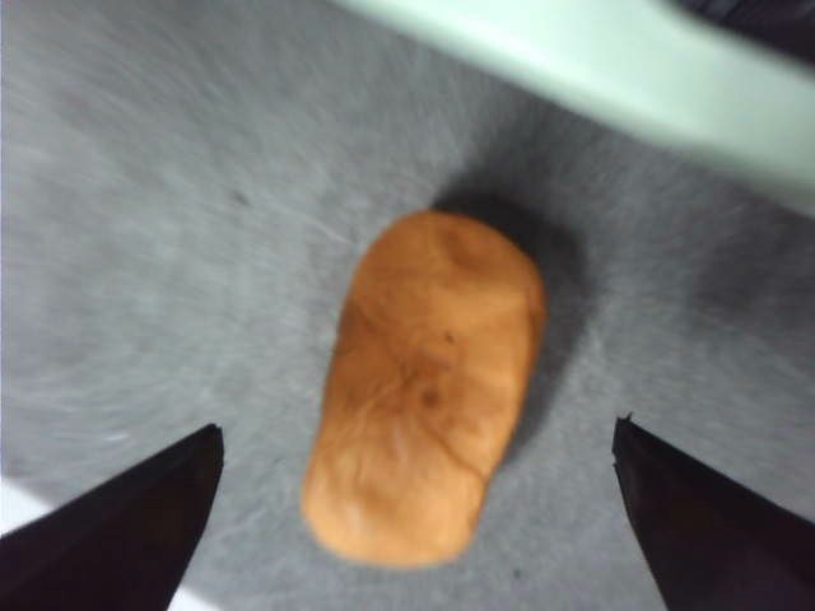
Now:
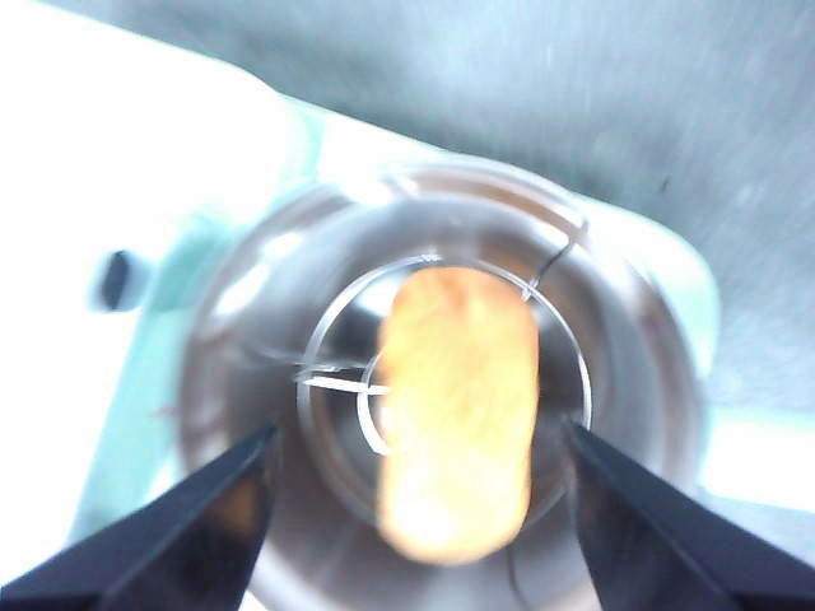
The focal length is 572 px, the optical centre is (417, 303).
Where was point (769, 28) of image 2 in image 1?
out of view
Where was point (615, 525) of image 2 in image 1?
on the gripper
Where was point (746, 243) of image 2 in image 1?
out of view
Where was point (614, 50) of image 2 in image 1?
out of view
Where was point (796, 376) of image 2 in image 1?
out of view
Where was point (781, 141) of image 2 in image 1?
out of view
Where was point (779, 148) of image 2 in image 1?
out of view
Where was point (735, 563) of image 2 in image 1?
on the gripper
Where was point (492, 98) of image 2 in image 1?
out of view
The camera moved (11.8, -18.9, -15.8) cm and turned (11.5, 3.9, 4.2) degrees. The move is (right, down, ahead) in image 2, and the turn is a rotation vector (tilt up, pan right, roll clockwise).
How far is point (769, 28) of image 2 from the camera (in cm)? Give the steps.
Same point in image 1: out of view, so can't triangulate
Depth ≈ 28.1 cm
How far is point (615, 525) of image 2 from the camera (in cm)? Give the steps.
Same point in image 1: it moves with the camera, so can't triangulate
Depth ≈ 9.4 cm
